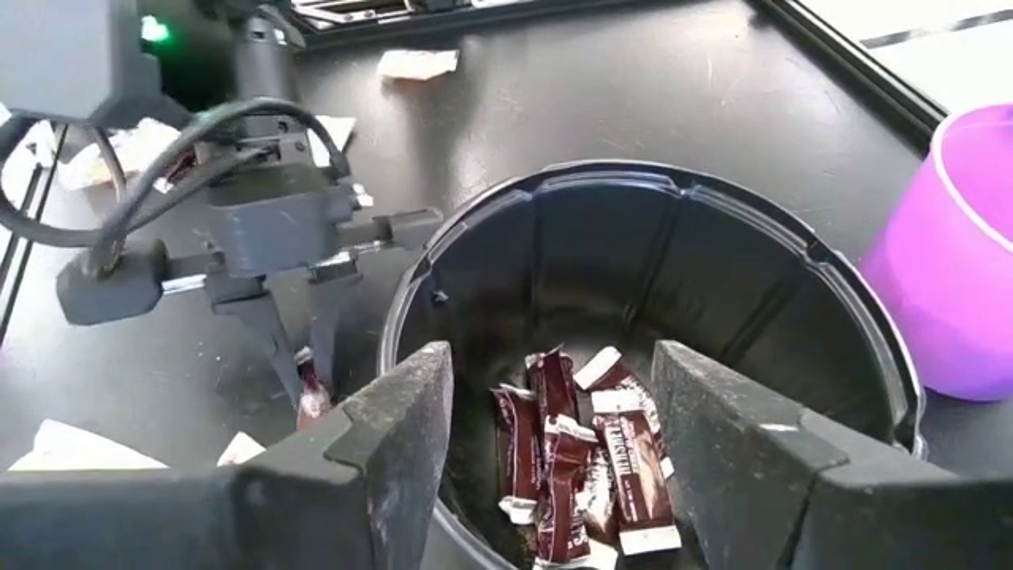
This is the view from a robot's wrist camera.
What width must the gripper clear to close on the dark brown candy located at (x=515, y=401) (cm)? 2.2 centimetres or so.
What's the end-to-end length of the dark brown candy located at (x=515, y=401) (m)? I make the dark brown candy located at (x=515, y=401) about 0.069 metres.
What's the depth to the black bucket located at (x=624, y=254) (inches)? 10.2 inches from the camera.
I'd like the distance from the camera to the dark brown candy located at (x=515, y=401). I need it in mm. It's 284 millimetres away.
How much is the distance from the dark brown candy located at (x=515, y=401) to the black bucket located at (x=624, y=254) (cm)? The distance is about 9.9 centimetres.
